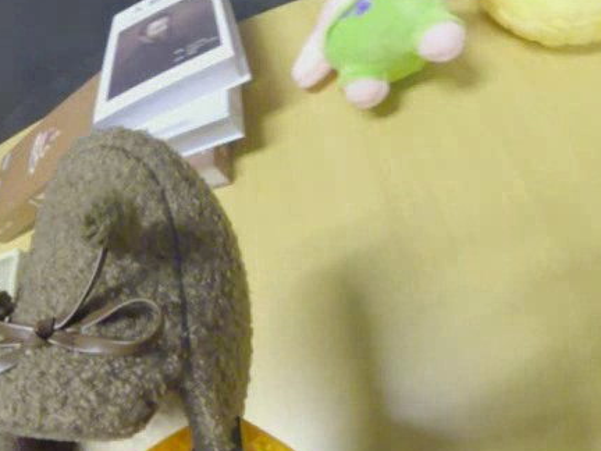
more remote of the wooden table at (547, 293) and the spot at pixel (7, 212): The spot at pixel (7, 212)
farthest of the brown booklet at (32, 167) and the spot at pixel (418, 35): The brown booklet at (32, 167)
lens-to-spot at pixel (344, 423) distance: 12.8 in
